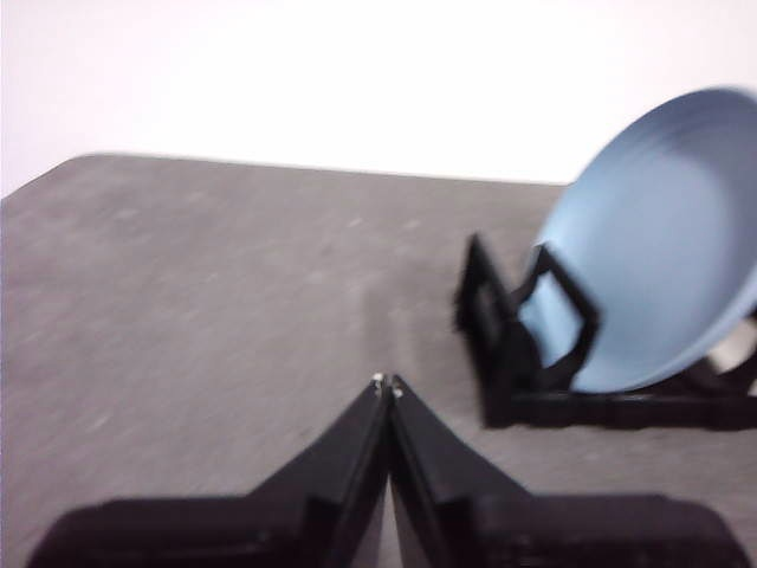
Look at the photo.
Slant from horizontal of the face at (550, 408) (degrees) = 86
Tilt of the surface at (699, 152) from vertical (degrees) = 8
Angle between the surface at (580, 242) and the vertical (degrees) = 27
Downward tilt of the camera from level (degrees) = 28
